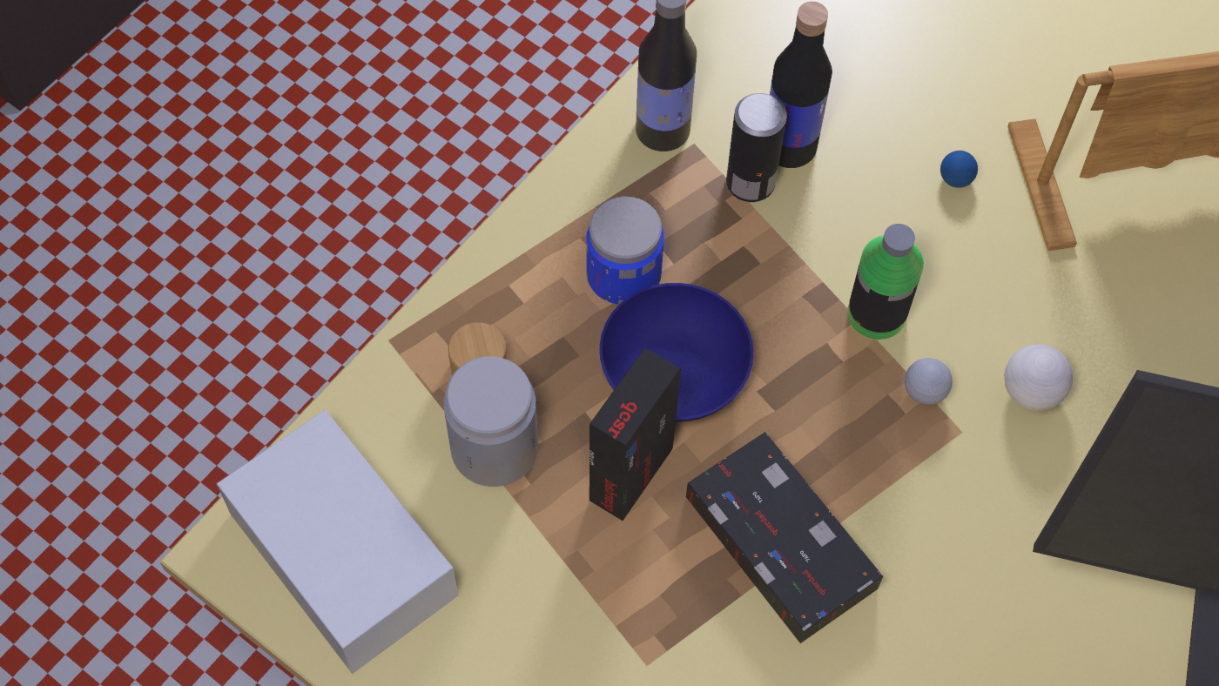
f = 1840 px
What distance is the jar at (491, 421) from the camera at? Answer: Around 1.70 meters.
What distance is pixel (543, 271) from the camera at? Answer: Around 1.92 meters.
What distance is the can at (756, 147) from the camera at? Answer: Around 1.87 meters.
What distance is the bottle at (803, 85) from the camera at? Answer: Around 1.86 meters.
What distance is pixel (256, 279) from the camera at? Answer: Around 2.69 meters.
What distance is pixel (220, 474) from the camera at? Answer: Around 2.55 meters.
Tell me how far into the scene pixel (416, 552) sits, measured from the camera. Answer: Looks like 1.70 meters.
